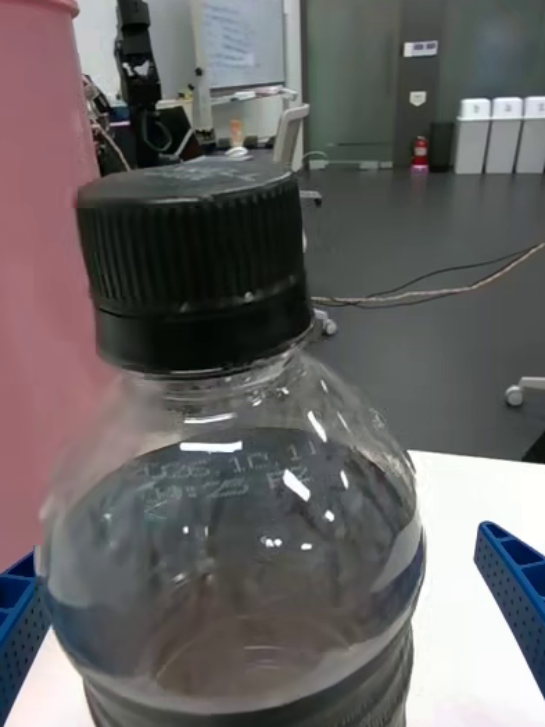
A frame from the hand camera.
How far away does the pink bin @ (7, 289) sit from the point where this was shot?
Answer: ~0.6 ft
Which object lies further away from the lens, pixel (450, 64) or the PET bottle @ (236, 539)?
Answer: pixel (450, 64)
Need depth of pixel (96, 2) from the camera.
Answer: ~7.9 ft
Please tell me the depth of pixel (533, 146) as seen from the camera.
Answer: ~18.1 ft
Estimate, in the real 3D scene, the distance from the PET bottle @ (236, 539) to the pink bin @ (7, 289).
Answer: ~0.4 ft
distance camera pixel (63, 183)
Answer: ~0.6 ft
